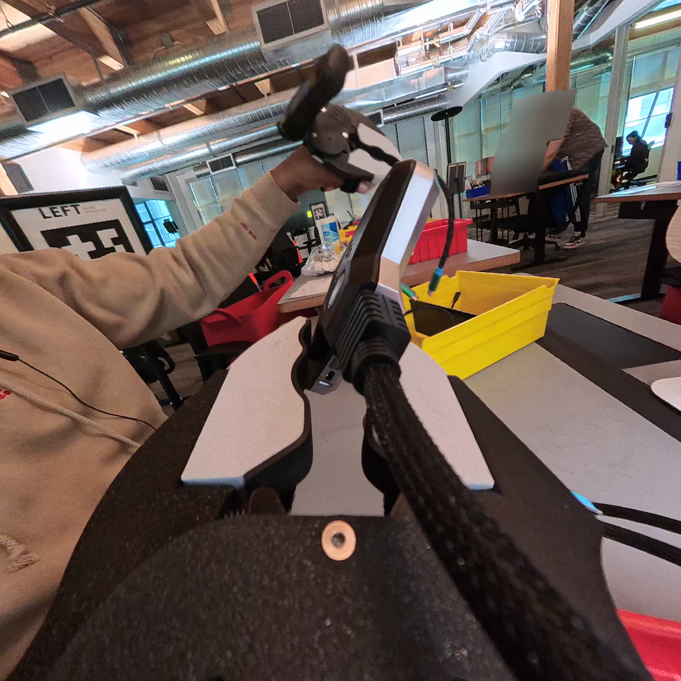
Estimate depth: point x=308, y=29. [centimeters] Roughly 267.7 cm.
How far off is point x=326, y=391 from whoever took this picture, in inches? 5.1 in from the camera.
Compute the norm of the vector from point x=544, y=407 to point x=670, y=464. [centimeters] My estimate is 11.2 cm.
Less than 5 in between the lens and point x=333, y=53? no
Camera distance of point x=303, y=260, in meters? 4.069 m from the camera.
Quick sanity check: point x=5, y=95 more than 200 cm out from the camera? yes
